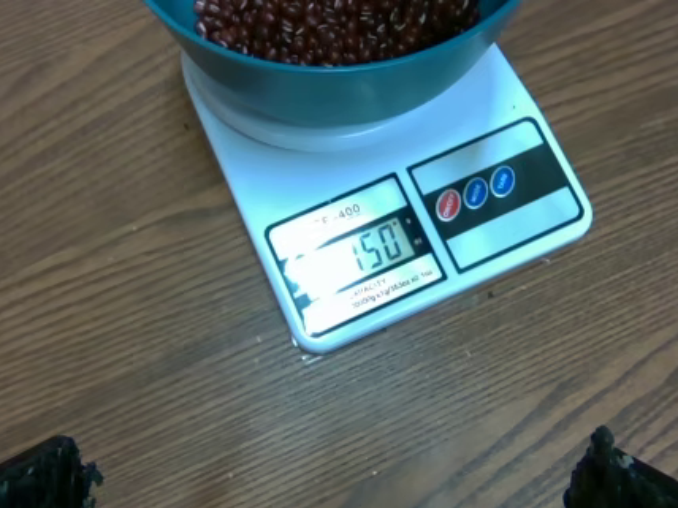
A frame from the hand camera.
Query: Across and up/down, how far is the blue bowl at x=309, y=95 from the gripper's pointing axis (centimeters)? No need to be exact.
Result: 1 centimeter to the left and 5 centimeters up.
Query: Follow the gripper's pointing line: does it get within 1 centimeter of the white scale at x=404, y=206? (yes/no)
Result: No.
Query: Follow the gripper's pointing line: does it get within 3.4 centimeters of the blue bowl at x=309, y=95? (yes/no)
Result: No.
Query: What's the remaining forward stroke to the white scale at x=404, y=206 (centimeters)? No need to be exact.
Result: 16 centimeters.
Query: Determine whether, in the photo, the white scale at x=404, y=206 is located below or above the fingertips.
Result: In the photo, the white scale at x=404, y=206 is above the fingertips.
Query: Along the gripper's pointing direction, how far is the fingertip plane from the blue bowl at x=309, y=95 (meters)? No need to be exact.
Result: 0.12 meters.
